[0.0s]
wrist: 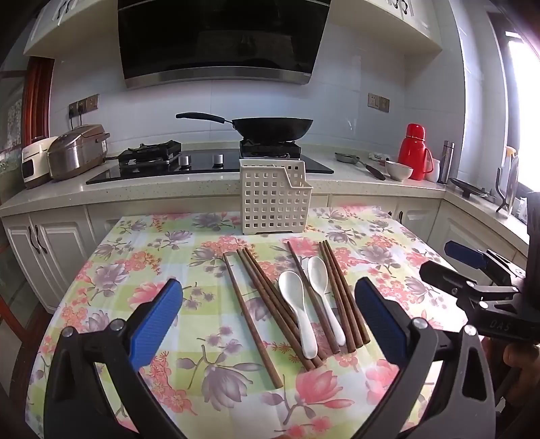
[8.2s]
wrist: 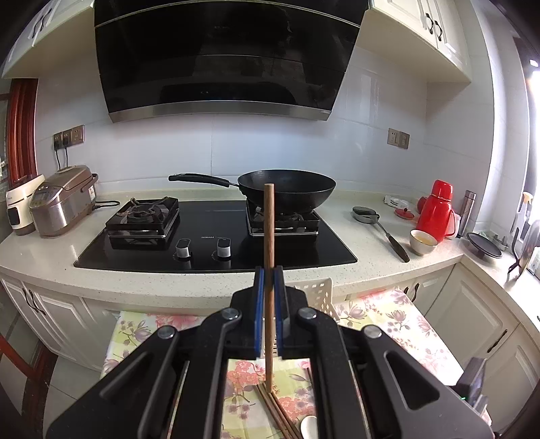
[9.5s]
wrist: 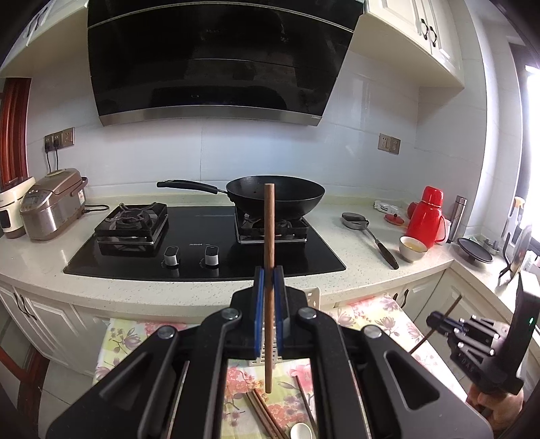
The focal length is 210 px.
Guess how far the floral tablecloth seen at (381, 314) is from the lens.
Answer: About 49.3 centimetres from the camera.
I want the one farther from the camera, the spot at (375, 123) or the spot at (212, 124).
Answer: My answer is the spot at (375, 123).
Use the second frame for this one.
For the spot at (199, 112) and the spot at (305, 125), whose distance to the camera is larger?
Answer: That would be the spot at (305, 125).
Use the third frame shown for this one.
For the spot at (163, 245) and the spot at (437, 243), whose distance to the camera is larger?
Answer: The spot at (437, 243) is more distant.
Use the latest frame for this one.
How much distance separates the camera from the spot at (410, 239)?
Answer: Roughly 61.3 centimetres.
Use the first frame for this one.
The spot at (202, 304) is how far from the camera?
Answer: About 26.5 centimetres from the camera.
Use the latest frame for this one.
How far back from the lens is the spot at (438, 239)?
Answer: 63.4 centimetres or so.
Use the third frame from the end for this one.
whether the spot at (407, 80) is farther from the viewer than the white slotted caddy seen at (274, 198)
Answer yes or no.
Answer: yes
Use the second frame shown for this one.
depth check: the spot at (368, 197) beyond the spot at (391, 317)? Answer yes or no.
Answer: yes
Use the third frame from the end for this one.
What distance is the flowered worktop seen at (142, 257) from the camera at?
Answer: The flowered worktop seen at (142, 257) sits about 34.4 centimetres away.
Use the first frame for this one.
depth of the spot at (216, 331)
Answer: I'd say 22.8 centimetres.
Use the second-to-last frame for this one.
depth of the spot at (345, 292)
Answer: Close to 45.7 centimetres.
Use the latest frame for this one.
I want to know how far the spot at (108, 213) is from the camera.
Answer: The camera is 69.4 centimetres from the spot at (108, 213).
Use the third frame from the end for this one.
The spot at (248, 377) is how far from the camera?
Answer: Approximately 17.6 centimetres.
